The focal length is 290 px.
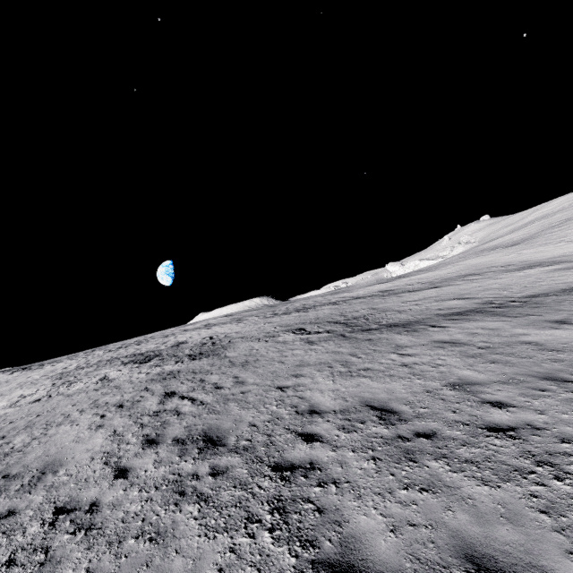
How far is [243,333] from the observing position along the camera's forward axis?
79.6ft

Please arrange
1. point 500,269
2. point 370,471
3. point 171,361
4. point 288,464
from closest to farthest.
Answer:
point 370,471 < point 288,464 < point 171,361 < point 500,269

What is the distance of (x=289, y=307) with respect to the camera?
42.5m

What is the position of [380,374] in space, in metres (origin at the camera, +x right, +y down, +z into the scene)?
(2.96, 2.79, 9.06)

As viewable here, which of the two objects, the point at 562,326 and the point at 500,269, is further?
the point at 500,269

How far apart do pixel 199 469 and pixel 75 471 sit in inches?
131

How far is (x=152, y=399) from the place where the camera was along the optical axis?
10898mm

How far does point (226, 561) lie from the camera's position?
370cm

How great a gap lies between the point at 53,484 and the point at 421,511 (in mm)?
7474

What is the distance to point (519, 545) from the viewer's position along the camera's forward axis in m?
3.27

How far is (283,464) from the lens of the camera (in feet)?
18.0

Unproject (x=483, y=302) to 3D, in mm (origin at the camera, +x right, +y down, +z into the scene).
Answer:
(11736, 931, 17031)

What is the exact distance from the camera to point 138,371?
57.9 feet

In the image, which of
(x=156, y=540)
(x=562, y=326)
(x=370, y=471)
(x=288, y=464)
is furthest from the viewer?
(x=562, y=326)

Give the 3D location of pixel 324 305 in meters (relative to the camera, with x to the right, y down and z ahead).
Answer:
(4.36, 2.21, 32.84)

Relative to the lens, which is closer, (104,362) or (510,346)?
(510,346)

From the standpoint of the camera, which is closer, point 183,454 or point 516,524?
point 516,524

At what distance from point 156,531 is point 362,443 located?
379 centimetres

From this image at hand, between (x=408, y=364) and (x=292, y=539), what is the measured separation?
6.92 meters

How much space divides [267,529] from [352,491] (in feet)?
4.59

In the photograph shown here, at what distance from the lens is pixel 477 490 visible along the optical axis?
4117mm

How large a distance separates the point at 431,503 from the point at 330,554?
158 cm

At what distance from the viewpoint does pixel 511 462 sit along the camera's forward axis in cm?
454
